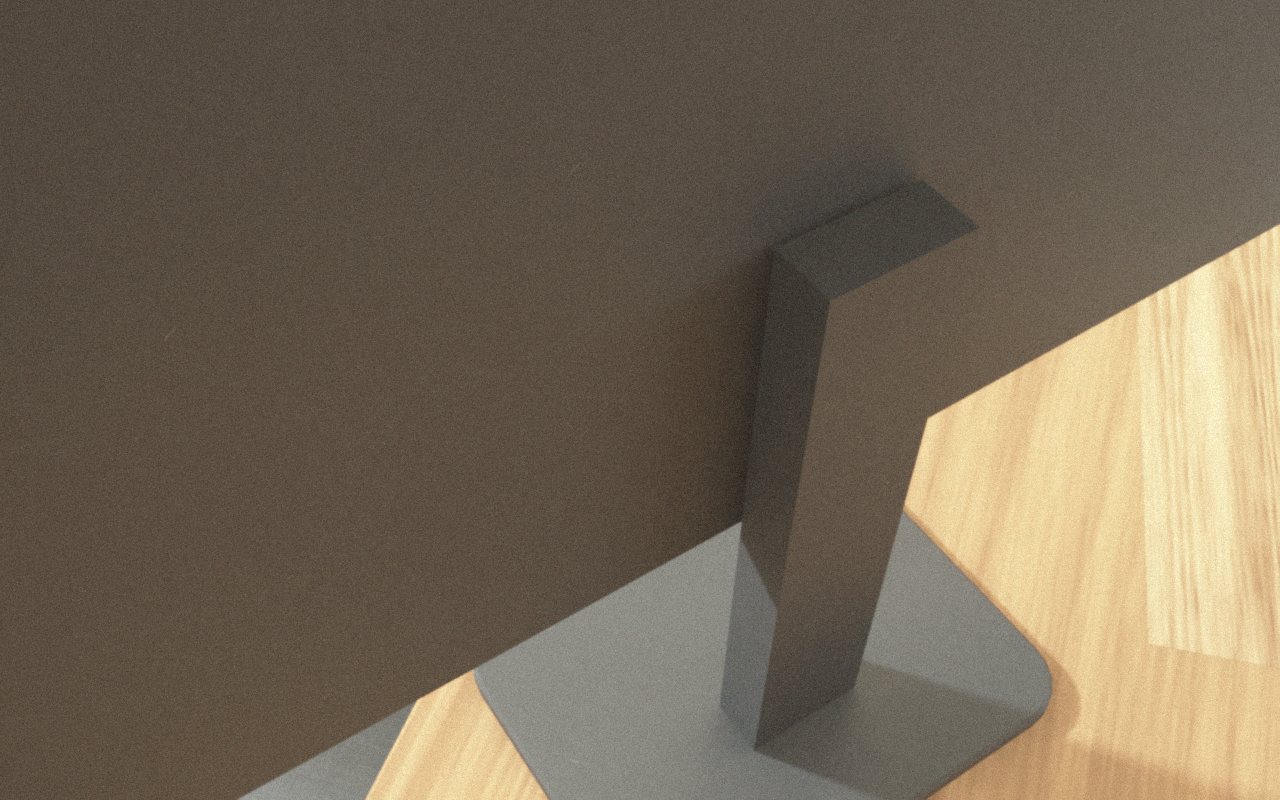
In this photo, of the spot at pixel x=686, y=618 and the spot at pixel x=194, y=261, the more distant one is the spot at pixel x=686, y=618.
Measured from the camera, the spot at pixel x=653, y=758 is 0.57 m away.
The spot at pixel x=403, y=713 has a depth from the camera of 1.28 m.
The spot at pixel x=135, y=39 appears at a camera distance of 0.23 m.
Between the spot at pixel x=135, y=39 and the spot at pixel x=653, y=758, the distance is 0.41 m.
The spot at pixel x=643, y=543 appears at a camera distance of 0.45 m.
The estimated distance from the spot at pixel x=658, y=660 to the spot at pixel x=643, y=543 is 0.16 m.
The spot at pixel x=658, y=660 lies at roughly 0.60 m from the camera.
